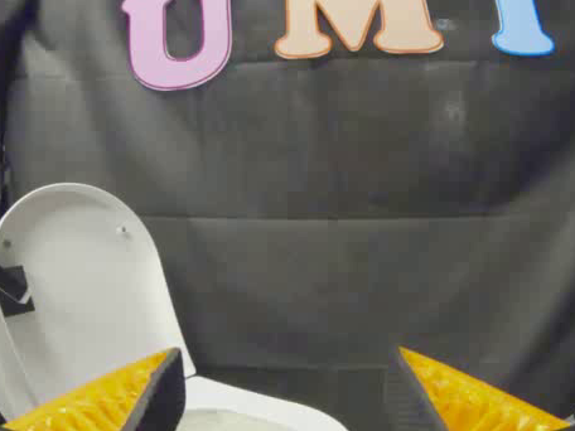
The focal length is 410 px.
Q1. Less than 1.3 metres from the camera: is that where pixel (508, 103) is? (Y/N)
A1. Y

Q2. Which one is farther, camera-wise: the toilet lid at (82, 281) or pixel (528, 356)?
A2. Between the toilet lid at (82, 281) and pixel (528, 356), the more distant from the lens is pixel (528, 356).

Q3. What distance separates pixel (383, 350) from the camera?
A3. Pixel (383, 350) sits 0.850 metres from the camera.

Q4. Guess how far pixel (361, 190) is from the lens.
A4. The distance between the lens and pixel (361, 190) is 0.811 metres.

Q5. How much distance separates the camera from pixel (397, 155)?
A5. The scene depth at pixel (397, 155) is 0.787 metres.

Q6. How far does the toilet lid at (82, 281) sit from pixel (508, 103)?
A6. The segment joining pixel (508, 103) and the toilet lid at (82, 281) has a length of 0.877 metres.

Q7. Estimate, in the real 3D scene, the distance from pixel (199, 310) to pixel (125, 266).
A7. The distance separating pixel (199, 310) and pixel (125, 266) is roughly 0.260 metres.

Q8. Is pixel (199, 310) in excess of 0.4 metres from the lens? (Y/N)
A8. Y

